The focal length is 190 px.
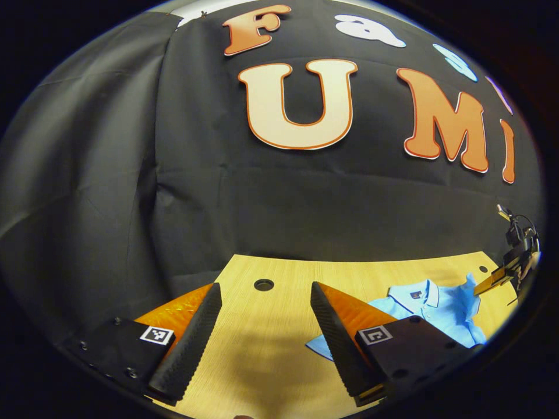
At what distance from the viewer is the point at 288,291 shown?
18.47 inches

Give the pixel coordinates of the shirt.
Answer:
[435, 311]

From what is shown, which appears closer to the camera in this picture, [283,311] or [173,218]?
[283,311]

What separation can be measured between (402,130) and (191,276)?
81.0 centimetres

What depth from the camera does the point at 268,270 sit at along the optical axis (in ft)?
1.834

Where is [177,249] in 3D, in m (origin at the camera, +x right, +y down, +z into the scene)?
(-0.324, 0.147, 0.520)

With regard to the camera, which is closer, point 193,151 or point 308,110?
point 308,110

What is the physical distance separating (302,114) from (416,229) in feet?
1.709

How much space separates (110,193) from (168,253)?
0.284 m

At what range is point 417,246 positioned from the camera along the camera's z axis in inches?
20.05

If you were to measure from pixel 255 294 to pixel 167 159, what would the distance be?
51.1cm

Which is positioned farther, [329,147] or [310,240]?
[310,240]

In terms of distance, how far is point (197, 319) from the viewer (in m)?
0.085

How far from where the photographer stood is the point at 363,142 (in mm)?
419

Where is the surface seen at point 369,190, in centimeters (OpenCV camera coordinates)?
(24.9, -6.0, 47.0)

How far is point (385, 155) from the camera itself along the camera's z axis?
1.357 feet

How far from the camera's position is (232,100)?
477mm

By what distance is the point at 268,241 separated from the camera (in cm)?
59.8
